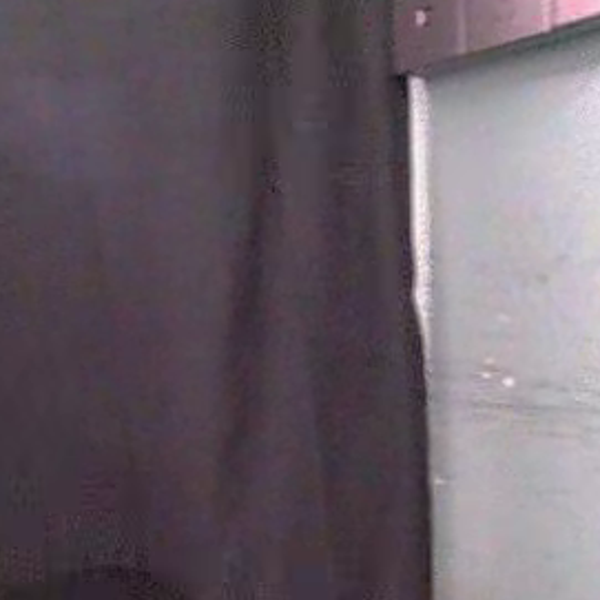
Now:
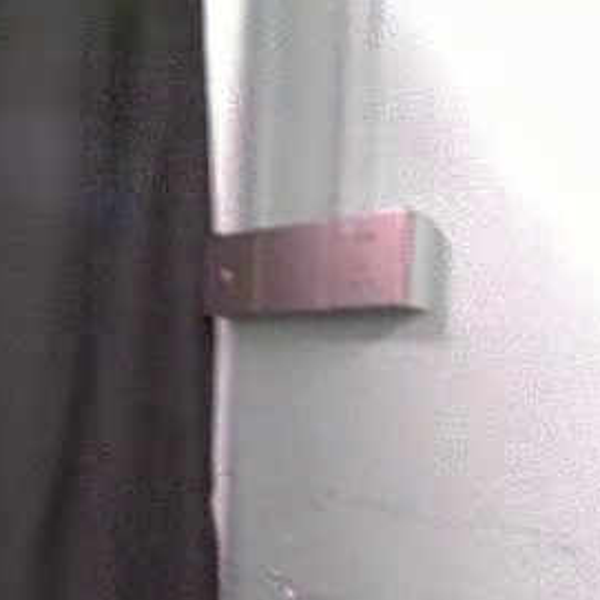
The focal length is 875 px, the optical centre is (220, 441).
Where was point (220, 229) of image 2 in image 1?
out of view
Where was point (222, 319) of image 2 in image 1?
[416, 78]
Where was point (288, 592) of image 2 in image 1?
[507, 381]
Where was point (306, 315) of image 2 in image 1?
[523, 46]
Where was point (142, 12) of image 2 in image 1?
out of view
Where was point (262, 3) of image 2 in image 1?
out of view
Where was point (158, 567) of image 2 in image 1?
[357, 369]
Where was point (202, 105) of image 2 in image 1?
out of view
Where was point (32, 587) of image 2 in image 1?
[224, 397]
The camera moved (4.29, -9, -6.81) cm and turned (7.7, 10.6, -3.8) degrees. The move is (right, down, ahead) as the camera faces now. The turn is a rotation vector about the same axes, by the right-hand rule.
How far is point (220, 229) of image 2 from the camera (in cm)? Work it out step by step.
In image 1: out of view, so can't triangulate
Depth by eye ≈ 95.0 cm
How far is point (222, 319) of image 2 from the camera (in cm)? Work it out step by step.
In image 1: (416, 78)
Lens distortion: small
Corrected for the turn = (416, 78) rotated by (-7.7, -10.6, 3.8) degrees = (264, 224)
Disparity in y = 224 - 319 = -95 px
Pixels from centre = 224 - 441 = -217 px
Depth = (focal length * move down - pixels from centre * move ahead) / disparity = (875 * (-9) - (-217) * (-6.81)) / (-95) = (-7875 - 1477.77) / (-95) = -9352.77 / (-95) = 98.5 cm
